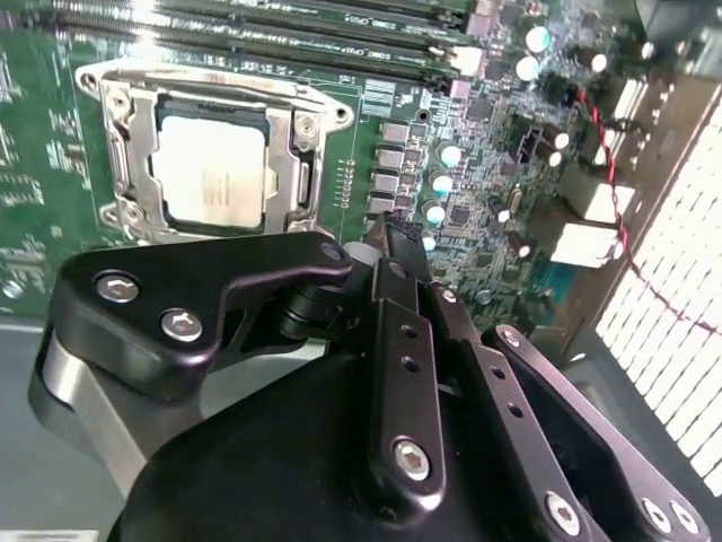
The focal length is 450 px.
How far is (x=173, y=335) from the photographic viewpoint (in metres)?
0.069

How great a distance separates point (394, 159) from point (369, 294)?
0.269 feet

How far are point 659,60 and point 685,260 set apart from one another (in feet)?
0.232

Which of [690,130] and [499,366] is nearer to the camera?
[499,366]

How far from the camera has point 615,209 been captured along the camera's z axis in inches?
5.79

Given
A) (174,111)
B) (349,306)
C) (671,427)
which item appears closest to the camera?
(349,306)

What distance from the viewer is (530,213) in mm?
198

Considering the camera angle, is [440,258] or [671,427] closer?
[671,427]

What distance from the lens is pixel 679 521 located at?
3.10 inches

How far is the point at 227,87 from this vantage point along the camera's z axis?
0.536 feet

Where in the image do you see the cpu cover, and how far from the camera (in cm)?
(116, 147), 17.1 cm

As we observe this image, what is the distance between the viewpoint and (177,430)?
6.8cm

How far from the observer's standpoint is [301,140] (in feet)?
0.572

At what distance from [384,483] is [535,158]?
16.2 cm

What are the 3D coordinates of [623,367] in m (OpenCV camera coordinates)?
(0.100, 0.038, 0.168)

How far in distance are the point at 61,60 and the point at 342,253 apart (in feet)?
0.434

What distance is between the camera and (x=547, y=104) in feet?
0.567

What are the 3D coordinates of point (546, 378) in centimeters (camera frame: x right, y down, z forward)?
(4.5, 2.6, 10.7)
